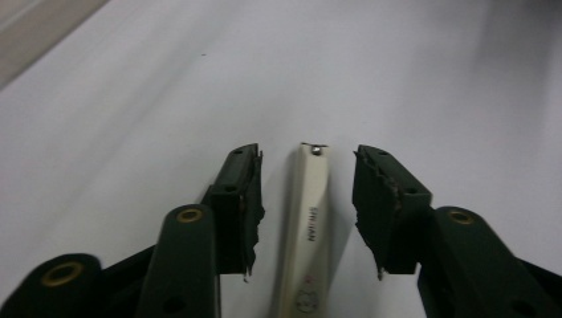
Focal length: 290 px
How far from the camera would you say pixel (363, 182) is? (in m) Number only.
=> 0.09
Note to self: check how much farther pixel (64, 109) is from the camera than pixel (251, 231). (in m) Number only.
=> 0.04
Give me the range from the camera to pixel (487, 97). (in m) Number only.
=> 0.15
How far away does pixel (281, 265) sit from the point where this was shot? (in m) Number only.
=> 0.10
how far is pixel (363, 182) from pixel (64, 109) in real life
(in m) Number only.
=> 0.13
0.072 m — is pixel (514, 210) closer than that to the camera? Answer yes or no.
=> No.
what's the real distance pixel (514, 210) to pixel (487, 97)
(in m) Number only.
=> 0.06
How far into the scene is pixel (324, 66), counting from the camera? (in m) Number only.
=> 0.15
